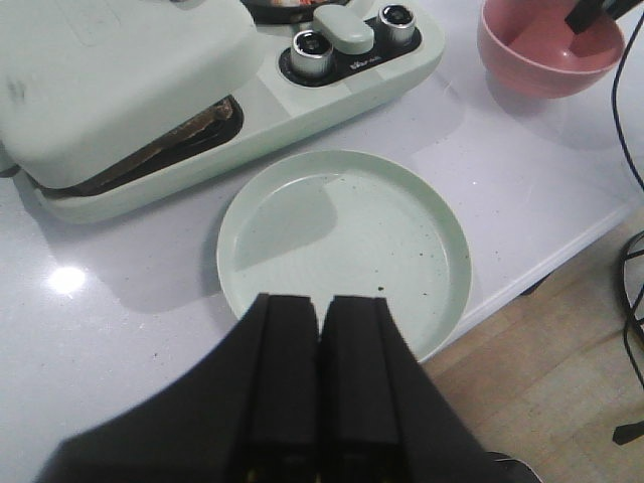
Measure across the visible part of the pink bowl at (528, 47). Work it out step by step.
Real size ≈ 13.0 cm
Opposite edges: (479, 48), (623, 48)
Apparent size = 623 − 479 = 144 px
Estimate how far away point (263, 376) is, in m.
0.085
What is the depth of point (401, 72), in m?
0.408
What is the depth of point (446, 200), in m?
0.388
